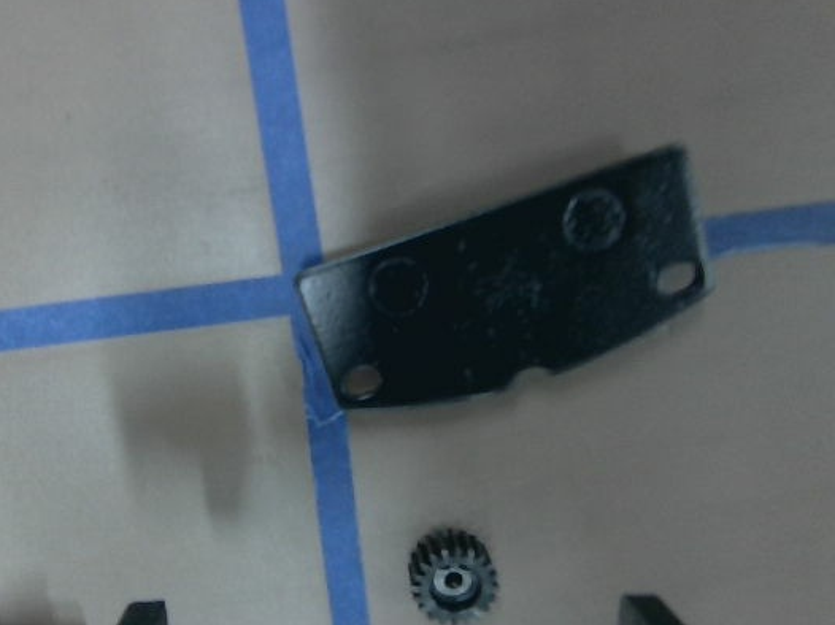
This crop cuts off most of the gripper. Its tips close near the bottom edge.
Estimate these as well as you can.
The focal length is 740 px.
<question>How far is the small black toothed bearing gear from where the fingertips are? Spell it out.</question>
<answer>thirty-one millimetres</answer>
